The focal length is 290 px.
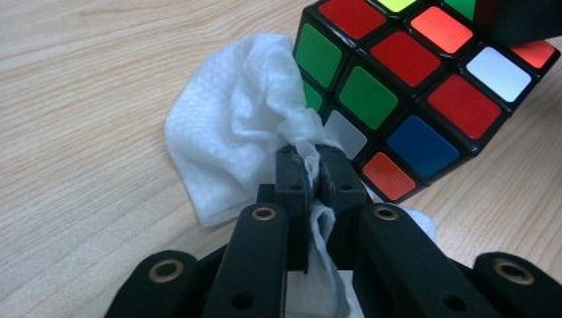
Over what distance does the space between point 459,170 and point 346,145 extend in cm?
7.3

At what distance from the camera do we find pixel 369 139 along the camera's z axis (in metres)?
0.08

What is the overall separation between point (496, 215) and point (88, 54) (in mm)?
190

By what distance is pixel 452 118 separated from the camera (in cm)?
6.5

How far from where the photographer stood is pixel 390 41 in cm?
7.4

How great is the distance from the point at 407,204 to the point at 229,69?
89mm

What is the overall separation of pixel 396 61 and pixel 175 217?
85 mm

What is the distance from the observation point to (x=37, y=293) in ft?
0.28

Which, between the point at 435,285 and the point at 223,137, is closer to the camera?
the point at 435,285

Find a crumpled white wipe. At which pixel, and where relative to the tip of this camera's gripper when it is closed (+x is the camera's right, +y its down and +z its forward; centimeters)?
[231, 139], offset (-2.6, -1.4, -1.7)

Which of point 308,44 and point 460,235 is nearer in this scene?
point 308,44

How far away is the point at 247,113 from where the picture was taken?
99mm

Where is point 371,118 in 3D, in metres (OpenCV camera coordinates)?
(0.025, -0.011, 0.080)

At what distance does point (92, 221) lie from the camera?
0.10 m

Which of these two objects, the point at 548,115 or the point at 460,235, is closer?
the point at 460,235

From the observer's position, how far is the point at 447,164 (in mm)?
69

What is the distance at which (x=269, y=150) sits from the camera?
0.09m

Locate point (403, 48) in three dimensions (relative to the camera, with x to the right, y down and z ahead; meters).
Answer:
(0.031, -0.028, 0.073)
